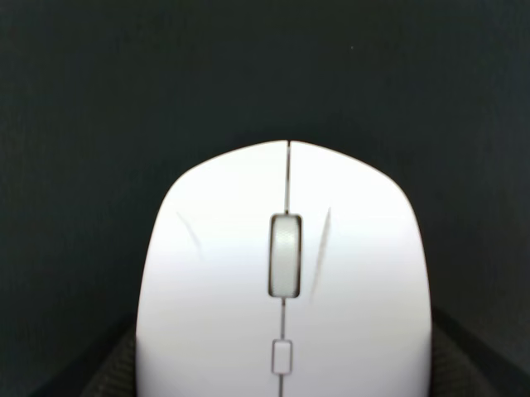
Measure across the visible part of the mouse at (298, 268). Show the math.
Actual size ≈ 5.4 cm
Endpoints: (144, 268), (426, 268)
Size in pixels = 426 − 144 = 282 px
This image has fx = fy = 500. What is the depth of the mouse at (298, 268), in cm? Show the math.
Distance = focal length × actual size ÷ size in pixels = 500 × 5.4 ÷ 282 = 9.6 cm
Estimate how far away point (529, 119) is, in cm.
12.0
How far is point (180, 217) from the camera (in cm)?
9.8
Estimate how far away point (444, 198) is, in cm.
12.0
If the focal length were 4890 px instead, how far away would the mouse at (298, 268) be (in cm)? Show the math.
Distance = focal length × actual size ÷ size in pixels = 4890 × 5.4 ÷ 282 = 93.6 cm
